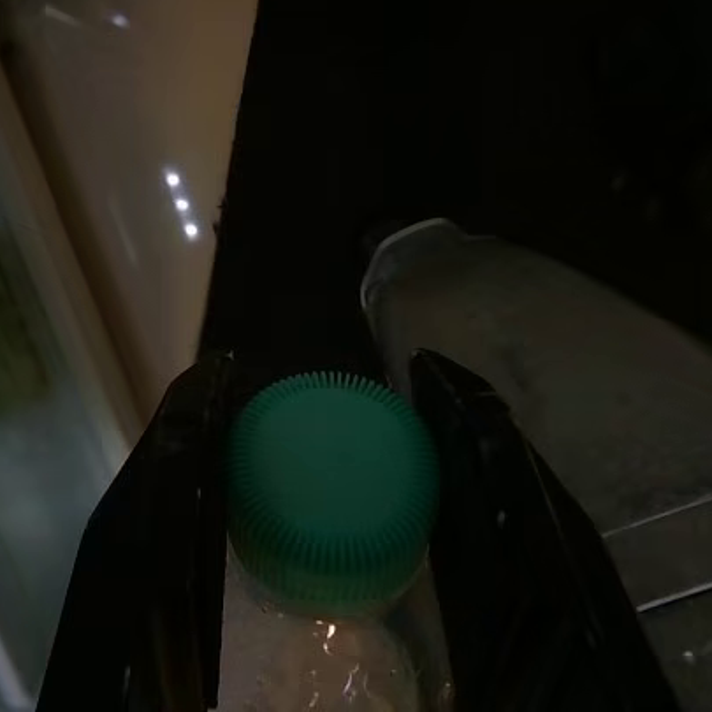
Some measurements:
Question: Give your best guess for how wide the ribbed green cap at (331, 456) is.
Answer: Something like 26 mm.

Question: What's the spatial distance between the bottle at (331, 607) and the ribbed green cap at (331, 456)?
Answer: They're about 18 mm apart.

